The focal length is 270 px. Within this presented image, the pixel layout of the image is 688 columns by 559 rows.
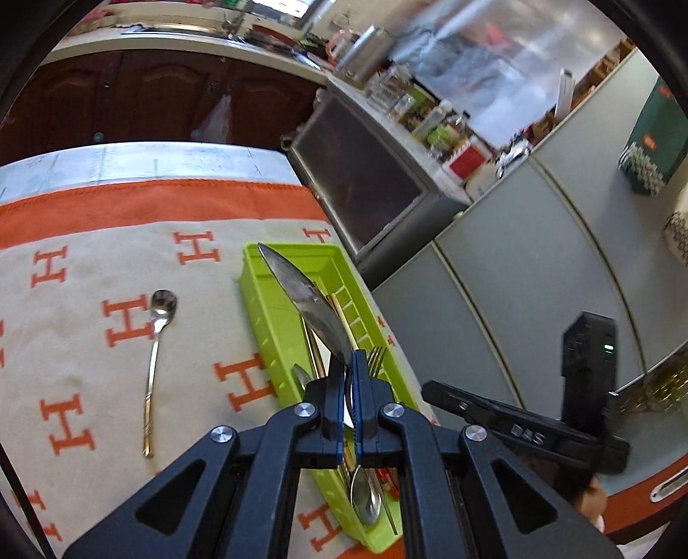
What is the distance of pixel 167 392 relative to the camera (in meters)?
0.17

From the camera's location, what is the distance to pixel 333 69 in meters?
0.85

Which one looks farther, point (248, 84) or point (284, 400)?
point (248, 84)

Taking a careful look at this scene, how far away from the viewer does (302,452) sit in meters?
0.06

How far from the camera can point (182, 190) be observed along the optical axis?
26.9 centimetres

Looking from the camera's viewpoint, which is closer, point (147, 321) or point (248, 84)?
point (147, 321)

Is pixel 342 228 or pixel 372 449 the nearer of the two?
pixel 372 449

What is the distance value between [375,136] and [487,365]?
2.247ft

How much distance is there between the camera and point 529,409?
478 mm

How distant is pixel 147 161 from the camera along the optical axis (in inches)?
10.27

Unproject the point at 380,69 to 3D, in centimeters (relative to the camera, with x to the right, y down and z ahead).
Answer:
(15.7, -91.1, 79.9)

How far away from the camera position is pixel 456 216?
22.69 inches

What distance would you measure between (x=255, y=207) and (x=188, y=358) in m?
0.22

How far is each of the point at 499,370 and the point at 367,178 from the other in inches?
24.70

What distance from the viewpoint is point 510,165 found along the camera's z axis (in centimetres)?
55.9

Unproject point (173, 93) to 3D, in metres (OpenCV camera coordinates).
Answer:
(-0.515, -0.604, 0.510)

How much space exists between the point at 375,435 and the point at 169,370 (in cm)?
18.5

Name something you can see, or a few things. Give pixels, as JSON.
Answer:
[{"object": "green tray", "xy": [267, 310]}, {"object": "large steel spoon", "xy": [310, 301]}]
